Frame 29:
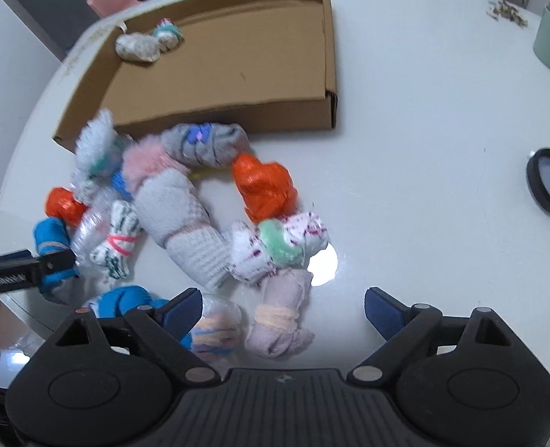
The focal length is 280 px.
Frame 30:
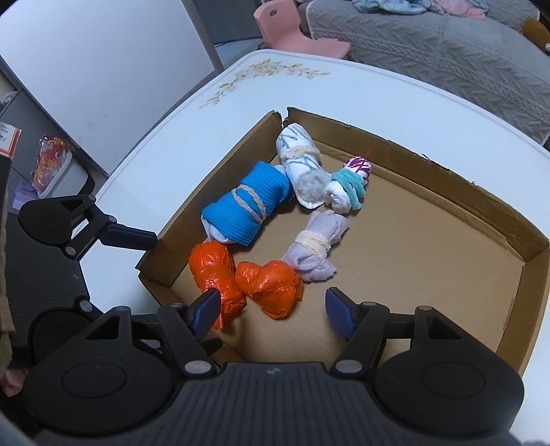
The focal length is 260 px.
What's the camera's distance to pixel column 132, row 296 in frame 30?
236 mm
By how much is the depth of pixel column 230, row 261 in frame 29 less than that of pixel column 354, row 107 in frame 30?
83 mm
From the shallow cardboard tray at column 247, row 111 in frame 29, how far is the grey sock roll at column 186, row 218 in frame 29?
95 mm
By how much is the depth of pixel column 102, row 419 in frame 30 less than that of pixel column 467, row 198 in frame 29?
162 mm
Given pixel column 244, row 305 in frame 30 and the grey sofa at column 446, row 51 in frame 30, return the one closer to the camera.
pixel column 244, row 305 in frame 30
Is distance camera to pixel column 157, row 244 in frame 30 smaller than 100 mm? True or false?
false
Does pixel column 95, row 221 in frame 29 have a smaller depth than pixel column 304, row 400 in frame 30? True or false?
false
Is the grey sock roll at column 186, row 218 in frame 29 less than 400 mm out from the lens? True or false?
true
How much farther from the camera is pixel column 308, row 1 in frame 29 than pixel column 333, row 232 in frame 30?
80 mm
